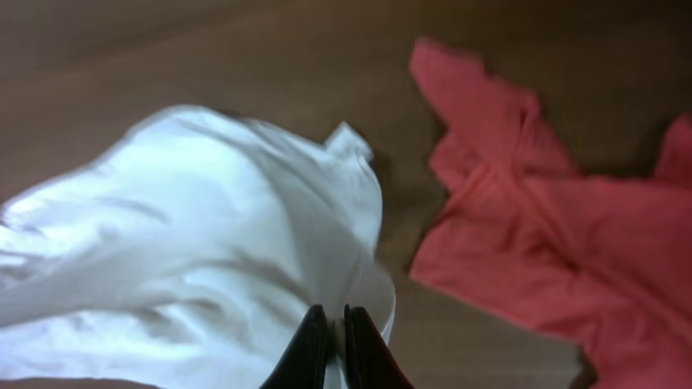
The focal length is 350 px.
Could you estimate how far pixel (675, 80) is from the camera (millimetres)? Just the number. 342
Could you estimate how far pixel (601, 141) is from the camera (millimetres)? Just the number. 352
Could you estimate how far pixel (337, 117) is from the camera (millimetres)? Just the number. 413
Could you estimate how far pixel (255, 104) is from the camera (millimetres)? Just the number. 437
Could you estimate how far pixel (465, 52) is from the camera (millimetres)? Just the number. 387
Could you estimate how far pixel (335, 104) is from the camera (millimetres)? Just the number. 415
